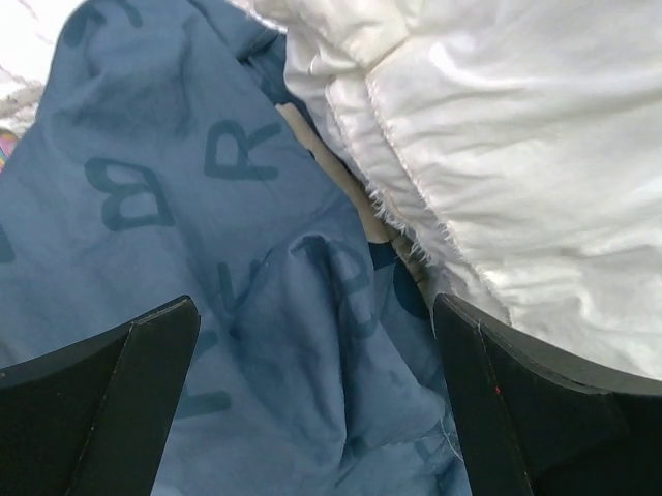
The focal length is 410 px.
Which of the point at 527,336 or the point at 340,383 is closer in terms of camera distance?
the point at 527,336

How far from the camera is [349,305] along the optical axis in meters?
0.217

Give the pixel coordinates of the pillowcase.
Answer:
[248,279]

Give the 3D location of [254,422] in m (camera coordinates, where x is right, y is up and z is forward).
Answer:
(-0.041, -0.086, 0.205)

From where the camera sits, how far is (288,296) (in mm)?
220

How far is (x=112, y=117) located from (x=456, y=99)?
20.5 centimetres

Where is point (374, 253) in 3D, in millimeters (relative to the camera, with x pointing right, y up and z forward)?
(33, 0, 331)

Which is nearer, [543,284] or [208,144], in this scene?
[543,284]

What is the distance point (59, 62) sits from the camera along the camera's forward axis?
0.266 metres

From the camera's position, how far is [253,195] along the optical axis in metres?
0.294

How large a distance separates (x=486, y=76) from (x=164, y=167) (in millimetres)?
207

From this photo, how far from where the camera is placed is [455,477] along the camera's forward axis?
1.062 ft

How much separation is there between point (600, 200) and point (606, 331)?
0.271ft

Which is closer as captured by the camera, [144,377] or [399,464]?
[144,377]

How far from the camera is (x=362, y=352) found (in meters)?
0.222

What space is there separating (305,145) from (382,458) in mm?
241

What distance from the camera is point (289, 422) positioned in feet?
0.709

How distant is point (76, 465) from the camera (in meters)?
0.078
